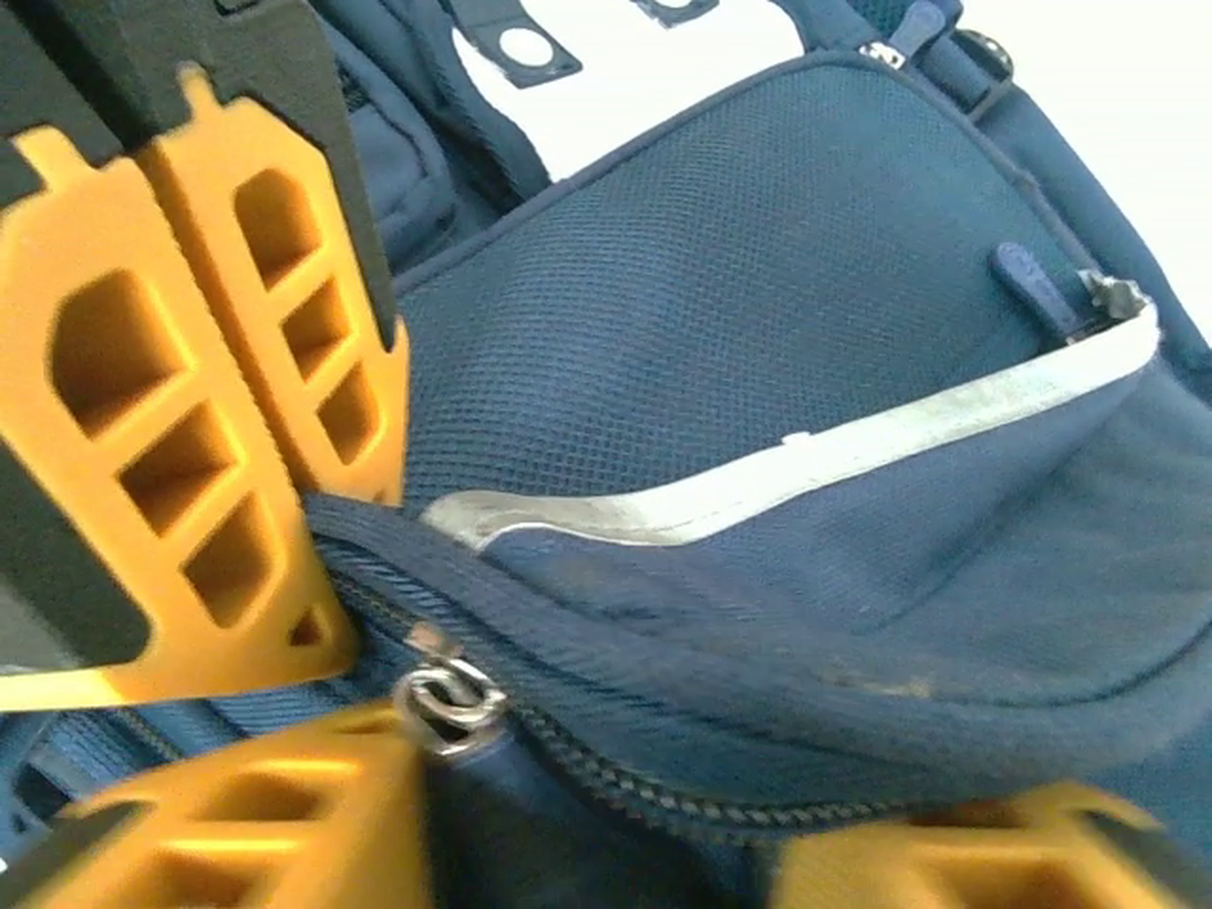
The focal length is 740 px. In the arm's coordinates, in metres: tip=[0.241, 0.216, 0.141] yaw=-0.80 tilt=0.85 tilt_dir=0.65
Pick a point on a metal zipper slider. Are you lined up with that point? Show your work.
Metal zipper slider: at (451, 709)
Spot straight below the gripper: (616, 734)
Error right in the image ~ -0.019 m
Error up in the image ~ 0.002 m
Image right, in the arm's axes = (cos(yaw), sin(yaw)) = (cos(-0.80), sin(-0.80)) = (0.697, -0.717)
Image up, in the arm's axes = (-sin(yaw), cos(yaw)) = (0.717, 0.697)
Move = error right * image right + error up * image up = -0.019 * (0.697, -0.717) + 0.002 * (0.717, 0.697) = (-0.012, 0.015) m
Target = tip + move = (0.241, 0.216) + (-0.012, 0.015) = (0.229, 0.231) m
Length of the move = sqrt((-0.012)**2 + 0.015**2) = 0.019 m
Lined up (within 0.02 m)? 0.019 < 0.02, so yes
